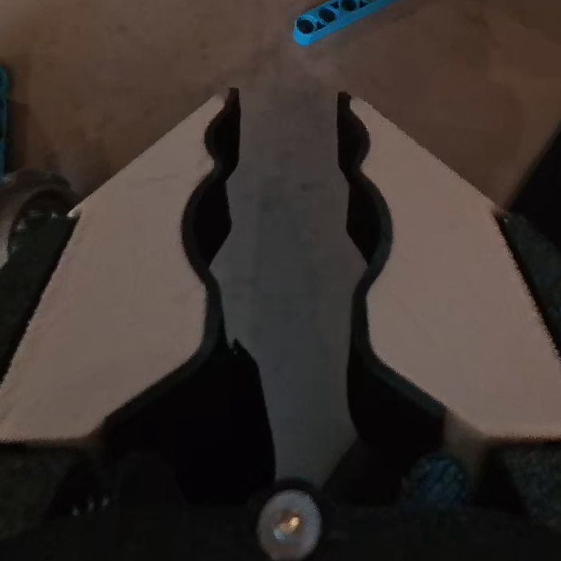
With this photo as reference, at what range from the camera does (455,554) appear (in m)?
0.056

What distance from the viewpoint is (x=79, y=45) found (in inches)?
6.70

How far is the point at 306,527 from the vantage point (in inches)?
2.33

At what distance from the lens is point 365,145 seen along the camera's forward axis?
4.37 inches

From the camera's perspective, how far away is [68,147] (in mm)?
171

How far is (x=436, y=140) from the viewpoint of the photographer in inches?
7.01
